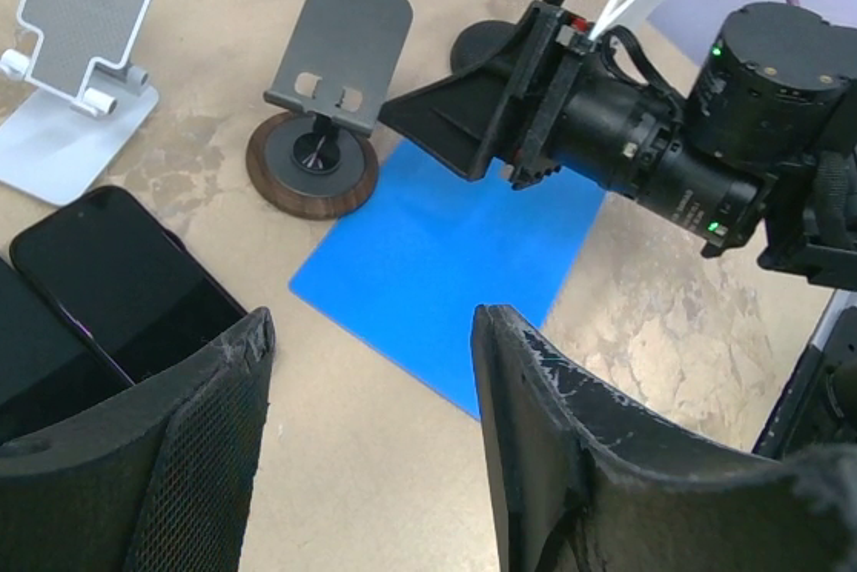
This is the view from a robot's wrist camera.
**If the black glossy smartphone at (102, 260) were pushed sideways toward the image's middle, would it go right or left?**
Right.

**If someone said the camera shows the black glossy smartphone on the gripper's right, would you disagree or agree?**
Disagree.

